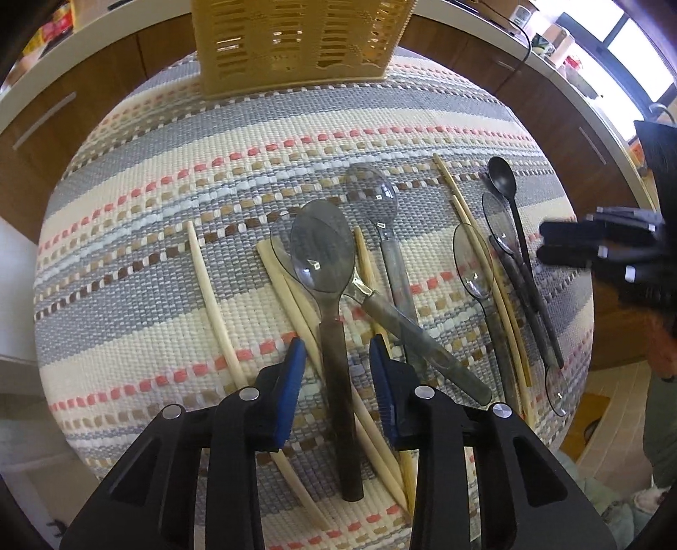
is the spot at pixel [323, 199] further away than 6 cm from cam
yes

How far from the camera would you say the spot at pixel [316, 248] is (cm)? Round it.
14 cm or so.

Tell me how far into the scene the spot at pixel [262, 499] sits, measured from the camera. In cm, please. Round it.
Estimated at 10 cm.

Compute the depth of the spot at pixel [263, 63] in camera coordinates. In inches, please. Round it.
Looks like 6 in.

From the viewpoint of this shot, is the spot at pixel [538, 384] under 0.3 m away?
yes

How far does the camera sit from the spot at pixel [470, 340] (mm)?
Approximately 150 mm.

